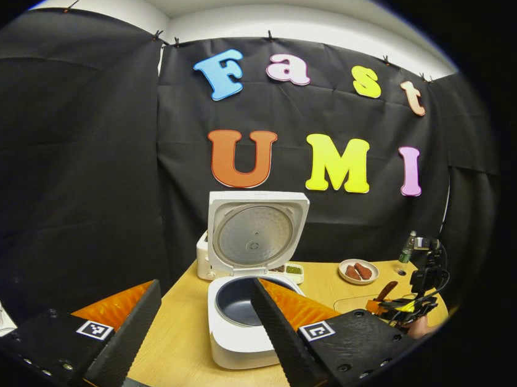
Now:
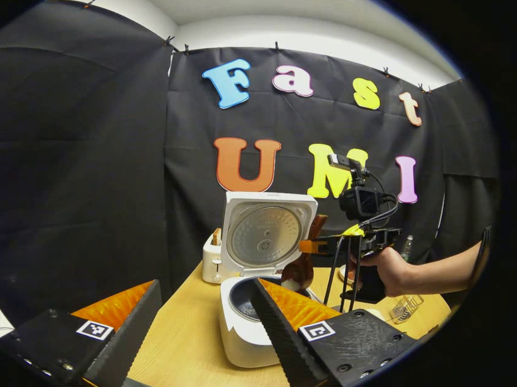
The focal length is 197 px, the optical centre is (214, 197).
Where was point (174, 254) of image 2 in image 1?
[173, 251]
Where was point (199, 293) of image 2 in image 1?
[194, 290]
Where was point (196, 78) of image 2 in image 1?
[187, 71]
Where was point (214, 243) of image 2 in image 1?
[207, 240]
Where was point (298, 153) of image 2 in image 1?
[296, 144]
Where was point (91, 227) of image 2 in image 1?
[87, 227]
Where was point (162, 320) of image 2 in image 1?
[157, 320]
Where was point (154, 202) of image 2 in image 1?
[149, 198]
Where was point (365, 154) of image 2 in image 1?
[366, 144]
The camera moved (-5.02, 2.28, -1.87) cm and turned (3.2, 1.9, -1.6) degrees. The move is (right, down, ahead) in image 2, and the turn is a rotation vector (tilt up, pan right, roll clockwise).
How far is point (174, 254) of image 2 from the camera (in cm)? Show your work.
Same point in image 1: (173, 251)
Lens distortion: too large to triangulate
Depth by eye ≈ 100.9 cm
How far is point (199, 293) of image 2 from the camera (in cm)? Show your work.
Same point in image 1: (194, 290)
Lens distortion: too large to triangulate
Depth by eye ≈ 59.5 cm
